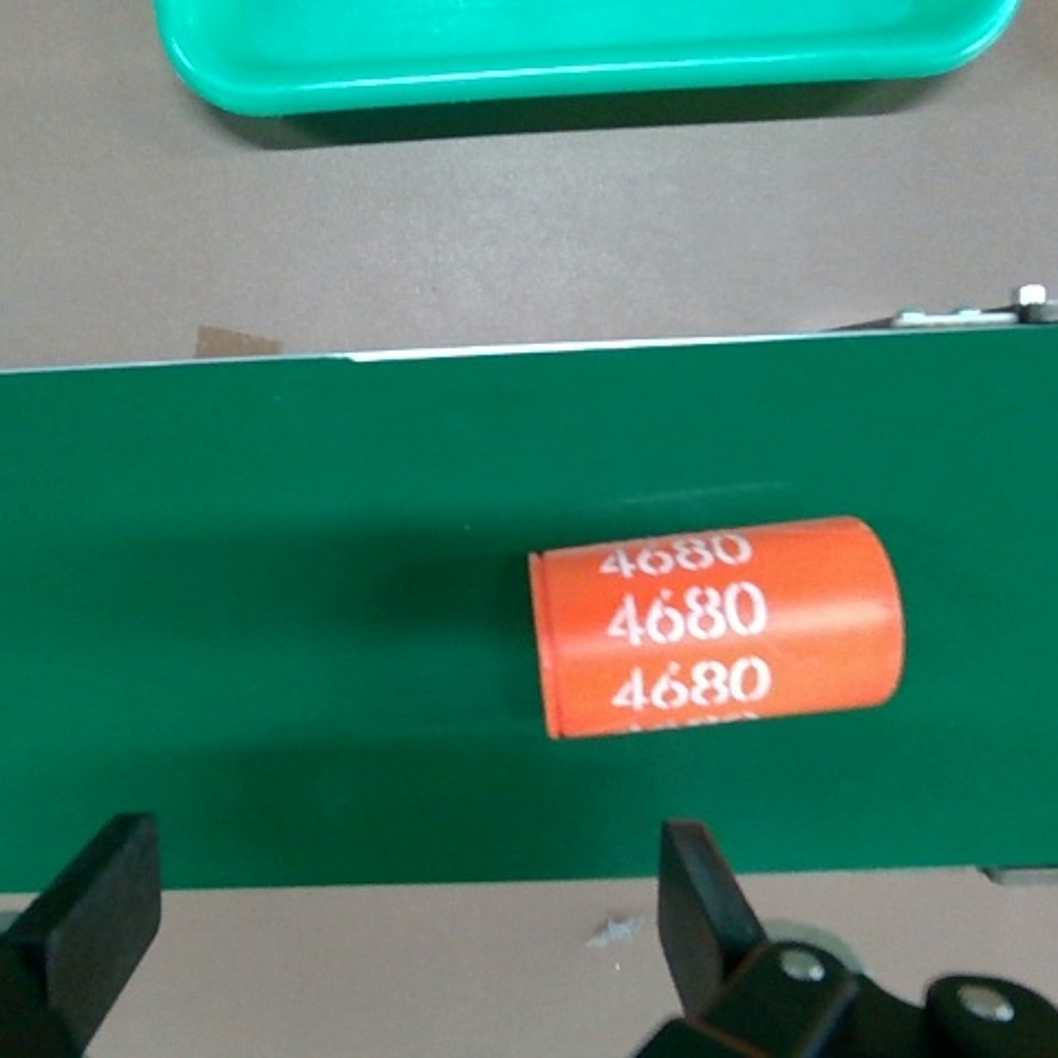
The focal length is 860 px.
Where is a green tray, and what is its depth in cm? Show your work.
Position in the image: (258, 56)
Edges: (170, 57), (970, 57)
Apparent span = 970 - 170 = 800 px
True span: about 23.4 cm
Depth = focal length * true span / apparent span = 860 * 23.4 / 800 = 25.2 cm
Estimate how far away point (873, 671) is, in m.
0.183
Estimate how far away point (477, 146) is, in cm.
27.5
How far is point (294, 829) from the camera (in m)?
0.240
